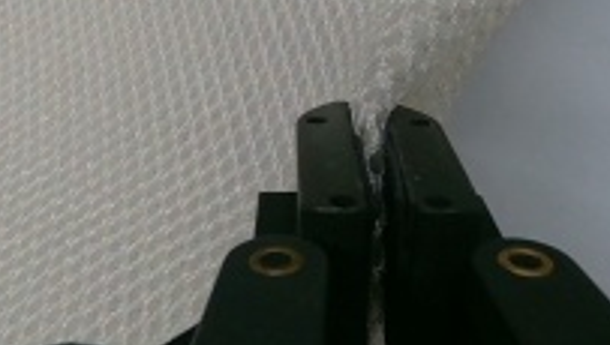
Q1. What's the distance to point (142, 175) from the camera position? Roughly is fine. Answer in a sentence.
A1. The camera depth at point (142, 175) is 6 inches.

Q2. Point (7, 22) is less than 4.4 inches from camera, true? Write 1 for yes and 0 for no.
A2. 0

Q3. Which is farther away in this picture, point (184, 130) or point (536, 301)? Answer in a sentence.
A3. Of point (184, 130) and point (536, 301), the one with the larger depth is point (184, 130).

